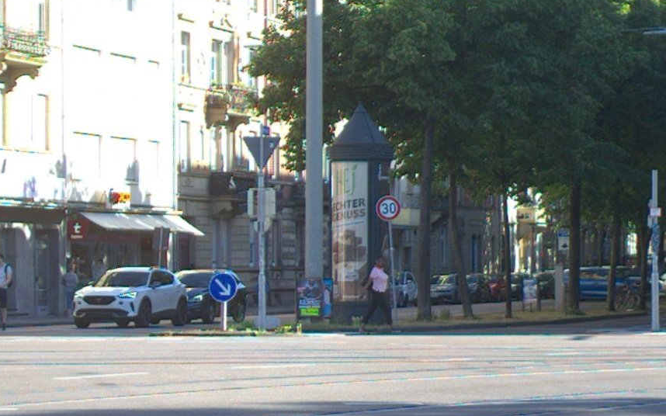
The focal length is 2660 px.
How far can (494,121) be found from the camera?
68690 millimetres

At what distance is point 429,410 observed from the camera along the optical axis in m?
23.1

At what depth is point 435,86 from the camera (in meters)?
67.6

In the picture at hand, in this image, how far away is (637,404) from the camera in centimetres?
2372

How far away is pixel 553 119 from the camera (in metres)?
71.0

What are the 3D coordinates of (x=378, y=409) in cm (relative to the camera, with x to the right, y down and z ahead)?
(39, 173, 2299)

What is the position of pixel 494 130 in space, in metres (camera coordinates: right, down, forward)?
(4.70, -2.23, 77.58)

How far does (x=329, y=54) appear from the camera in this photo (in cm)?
6851

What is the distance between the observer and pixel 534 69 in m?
68.8

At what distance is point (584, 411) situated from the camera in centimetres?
2265

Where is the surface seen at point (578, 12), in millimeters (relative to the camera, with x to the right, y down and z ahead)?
(6524, -5176, 70930)

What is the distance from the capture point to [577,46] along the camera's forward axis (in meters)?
69.6
